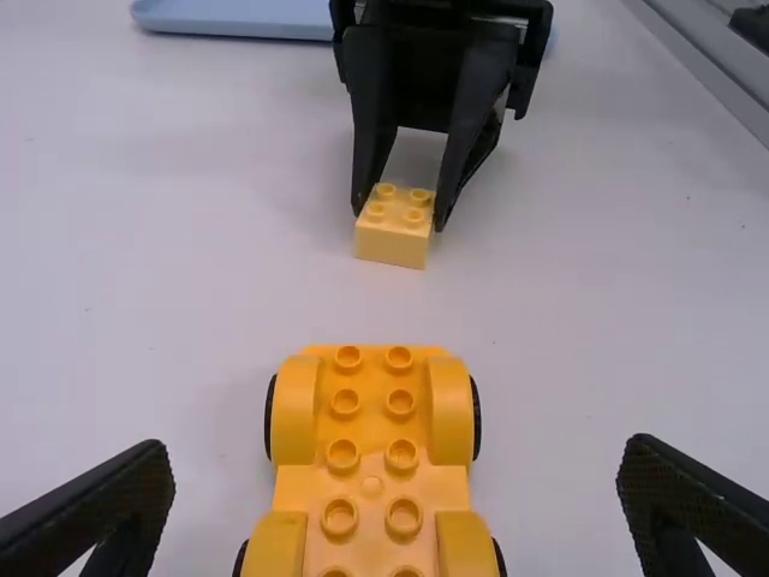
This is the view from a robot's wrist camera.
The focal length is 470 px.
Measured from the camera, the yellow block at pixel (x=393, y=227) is 201 mm away.
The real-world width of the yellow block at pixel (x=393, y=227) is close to 32 mm.
